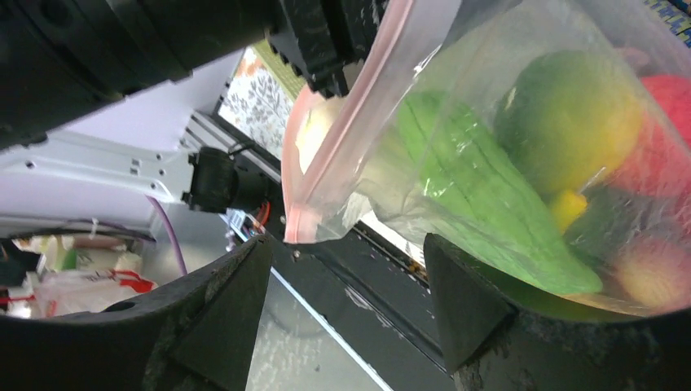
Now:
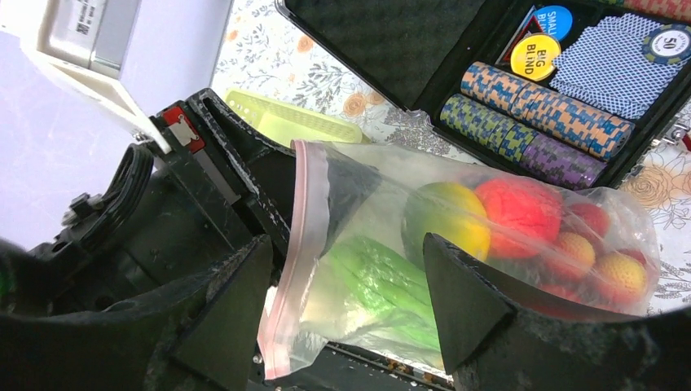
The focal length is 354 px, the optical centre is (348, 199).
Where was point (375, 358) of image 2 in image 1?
[398, 256]
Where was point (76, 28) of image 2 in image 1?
out of view
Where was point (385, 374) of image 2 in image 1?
[405, 273]
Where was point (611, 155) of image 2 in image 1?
out of view
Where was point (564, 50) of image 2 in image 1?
out of view
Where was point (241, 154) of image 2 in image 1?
moved
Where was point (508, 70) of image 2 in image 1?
out of view
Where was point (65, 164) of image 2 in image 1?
out of view
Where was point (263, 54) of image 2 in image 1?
out of view
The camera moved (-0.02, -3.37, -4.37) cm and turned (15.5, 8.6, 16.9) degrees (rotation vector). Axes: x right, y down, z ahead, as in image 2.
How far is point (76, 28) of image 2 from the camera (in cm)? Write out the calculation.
Match in image 1: out of view, so can't triangulate
Estimated depth ≈ 12.2 cm
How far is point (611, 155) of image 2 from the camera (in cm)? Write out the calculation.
Match in image 1: out of view, so can't triangulate
Estimated depth ≈ 32.8 cm
